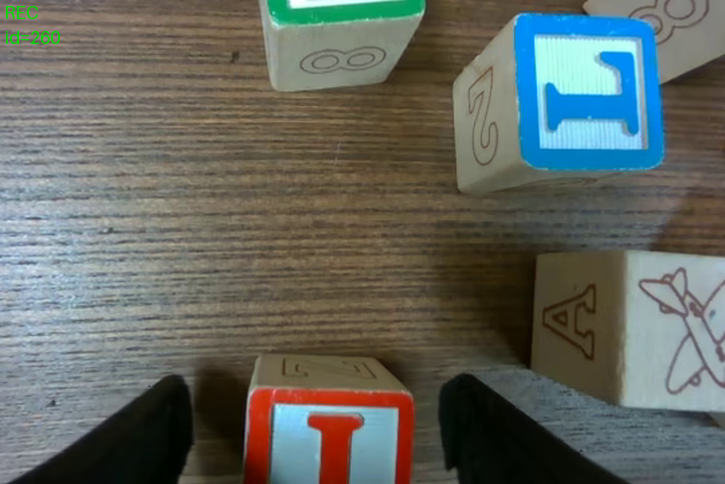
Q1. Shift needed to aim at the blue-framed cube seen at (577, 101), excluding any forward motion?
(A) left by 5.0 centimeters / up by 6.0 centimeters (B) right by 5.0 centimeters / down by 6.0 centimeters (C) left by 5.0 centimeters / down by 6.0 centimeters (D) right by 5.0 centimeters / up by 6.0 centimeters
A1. (D)

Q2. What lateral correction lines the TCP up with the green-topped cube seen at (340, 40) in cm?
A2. Right by 0.4 centimeters

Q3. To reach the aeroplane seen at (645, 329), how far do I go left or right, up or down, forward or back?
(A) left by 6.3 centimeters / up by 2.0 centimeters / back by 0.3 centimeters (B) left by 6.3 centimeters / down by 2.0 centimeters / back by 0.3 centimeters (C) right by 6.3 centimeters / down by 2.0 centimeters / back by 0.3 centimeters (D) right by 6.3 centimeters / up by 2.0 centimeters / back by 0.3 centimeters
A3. (D)

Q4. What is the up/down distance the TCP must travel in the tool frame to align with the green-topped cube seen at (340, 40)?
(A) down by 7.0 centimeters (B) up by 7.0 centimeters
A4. (B)

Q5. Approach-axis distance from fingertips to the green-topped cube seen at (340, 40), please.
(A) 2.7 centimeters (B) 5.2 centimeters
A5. (A)

